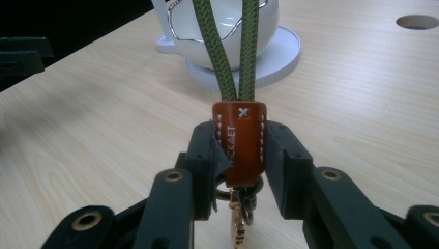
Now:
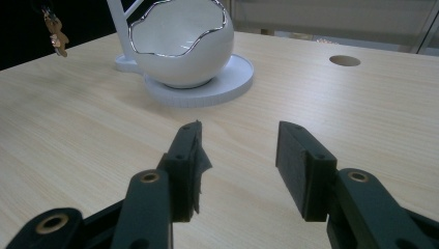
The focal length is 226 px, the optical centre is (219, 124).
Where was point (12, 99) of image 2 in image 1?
[74, 87]
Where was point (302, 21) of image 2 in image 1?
out of view
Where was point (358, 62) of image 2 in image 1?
[436, 23]
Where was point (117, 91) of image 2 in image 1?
[161, 76]
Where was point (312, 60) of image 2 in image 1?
[372, 25]
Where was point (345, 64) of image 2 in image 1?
[417, 27]
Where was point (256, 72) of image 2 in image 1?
[303, 46]
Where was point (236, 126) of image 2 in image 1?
[281, 112]
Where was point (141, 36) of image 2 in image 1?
[180, 20]
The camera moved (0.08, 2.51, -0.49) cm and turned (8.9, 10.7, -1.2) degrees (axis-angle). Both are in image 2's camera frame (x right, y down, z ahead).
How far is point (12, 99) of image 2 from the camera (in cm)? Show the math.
In image 1: (74, 87)
Lens distortion: small
With the camera's turn undone = (74, 87) rotated by (-8.9, -10.7, 1.2) degrees = (9, 116)
Parallax in y = 116 - 99 = 17 px
Pixels from centre = 116 - 124 = -8 px
Depth = (focal length * move down - pixels from centre * move ahead) / parallax = (226 * 2.51 - (-8) * (-0.49)) / 17 = (567.26 - 3.92) / 17 = 563.34 / 17 = 33.1 cm
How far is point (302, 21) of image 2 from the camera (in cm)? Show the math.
In image 1: out of view, so can't triangulate
Estimated depth: about 148.7 cm
